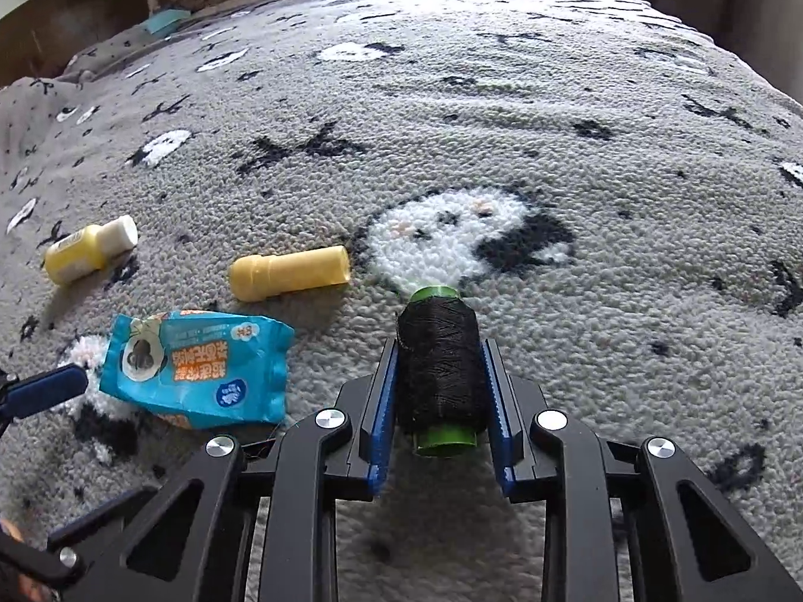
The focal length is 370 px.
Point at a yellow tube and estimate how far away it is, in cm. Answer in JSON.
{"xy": [257, 277], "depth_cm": 14.5}
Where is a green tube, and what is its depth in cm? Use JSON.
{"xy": [445, 438], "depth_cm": 8.8}
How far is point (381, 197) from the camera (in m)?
0.188
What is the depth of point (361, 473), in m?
0.064
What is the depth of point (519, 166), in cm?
19.9
